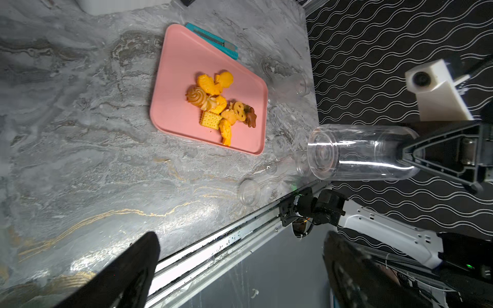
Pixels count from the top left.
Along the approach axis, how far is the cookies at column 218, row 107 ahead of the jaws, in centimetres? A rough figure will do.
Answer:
33 centimetres forward.
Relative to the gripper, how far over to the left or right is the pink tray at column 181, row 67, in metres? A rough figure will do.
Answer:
Approximately 0.13 metres to the left.
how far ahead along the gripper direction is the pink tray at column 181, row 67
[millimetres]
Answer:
332 millimetres forward.
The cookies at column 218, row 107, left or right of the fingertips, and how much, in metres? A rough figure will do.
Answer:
Should be 0.05 metres to the left.
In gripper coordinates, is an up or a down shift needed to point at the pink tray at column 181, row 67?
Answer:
Shift up.
